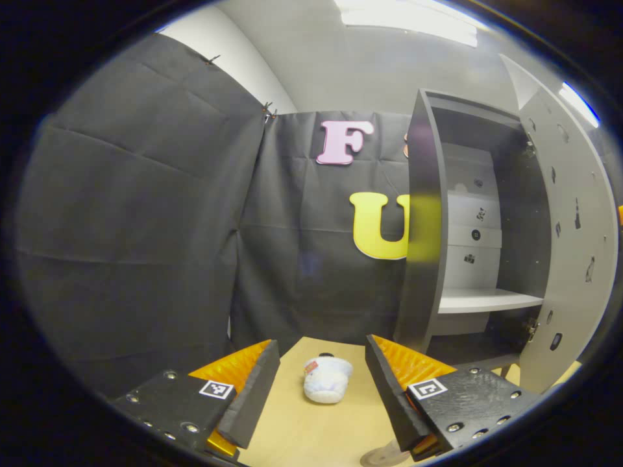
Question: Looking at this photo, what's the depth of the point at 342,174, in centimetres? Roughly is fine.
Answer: 98 centimetres

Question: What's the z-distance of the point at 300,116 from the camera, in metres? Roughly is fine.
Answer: 1.14 metres

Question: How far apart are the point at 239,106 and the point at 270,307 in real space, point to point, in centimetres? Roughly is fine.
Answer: 128 centimetres

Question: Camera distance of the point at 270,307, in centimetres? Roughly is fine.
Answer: 94 centimetres

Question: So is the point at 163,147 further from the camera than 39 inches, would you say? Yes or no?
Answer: No

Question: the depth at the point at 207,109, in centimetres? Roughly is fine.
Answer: 74 centimetres

